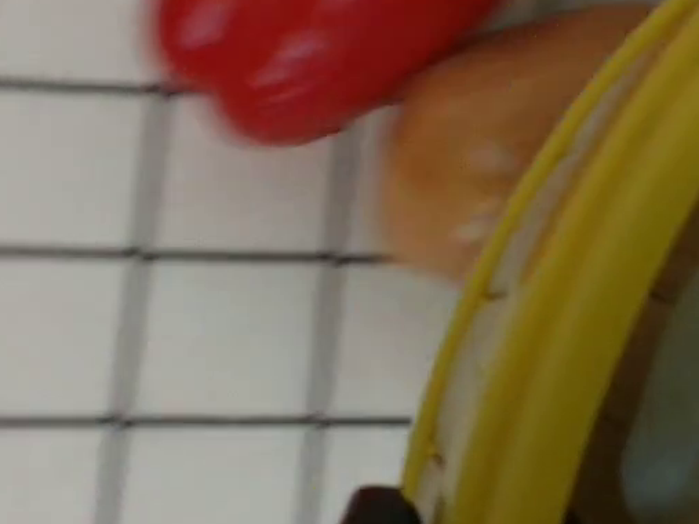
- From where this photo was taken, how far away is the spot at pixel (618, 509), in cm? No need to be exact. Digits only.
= 11
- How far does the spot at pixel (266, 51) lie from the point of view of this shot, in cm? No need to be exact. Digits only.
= 26
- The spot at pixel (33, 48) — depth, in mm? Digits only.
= 300
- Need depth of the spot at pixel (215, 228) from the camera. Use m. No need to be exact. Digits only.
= 0.30
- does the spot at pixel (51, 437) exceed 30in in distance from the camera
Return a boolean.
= False
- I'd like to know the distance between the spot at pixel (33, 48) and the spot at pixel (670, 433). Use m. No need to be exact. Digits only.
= 0.23
